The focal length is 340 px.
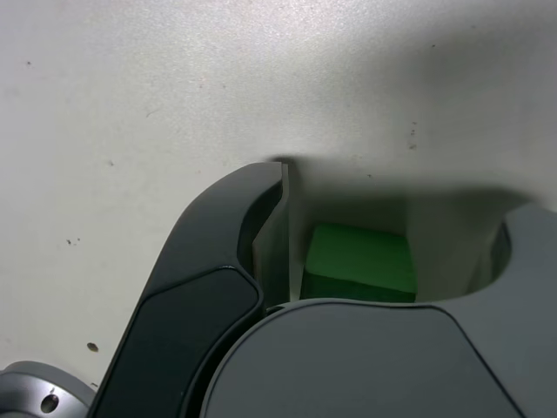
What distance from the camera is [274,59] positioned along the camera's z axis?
125 mm

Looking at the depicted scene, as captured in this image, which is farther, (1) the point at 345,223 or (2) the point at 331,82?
(1) the point at 345,223

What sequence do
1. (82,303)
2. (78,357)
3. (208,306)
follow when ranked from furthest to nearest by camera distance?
(78,357), (82,303), (208,306)

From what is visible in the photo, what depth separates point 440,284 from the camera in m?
0.149

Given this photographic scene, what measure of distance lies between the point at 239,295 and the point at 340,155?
83mm

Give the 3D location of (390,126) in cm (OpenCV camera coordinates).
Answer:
(4.2, -3.1, 12.6)

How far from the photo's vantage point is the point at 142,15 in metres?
0.129

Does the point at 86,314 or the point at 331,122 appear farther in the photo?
the point at 86,314

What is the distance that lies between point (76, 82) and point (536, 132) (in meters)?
0.184

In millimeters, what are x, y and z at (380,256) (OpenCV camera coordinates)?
(40, 18, 129)

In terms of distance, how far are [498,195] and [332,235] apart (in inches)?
2.53

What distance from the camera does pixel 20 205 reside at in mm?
194

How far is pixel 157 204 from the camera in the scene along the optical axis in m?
0.169

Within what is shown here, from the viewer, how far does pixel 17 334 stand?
0.258m

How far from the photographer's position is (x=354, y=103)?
125 mm

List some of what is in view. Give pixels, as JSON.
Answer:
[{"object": "cube", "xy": [360, 260]}]

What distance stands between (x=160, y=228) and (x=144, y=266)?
0.100 ft

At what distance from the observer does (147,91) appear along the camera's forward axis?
5.64 inches
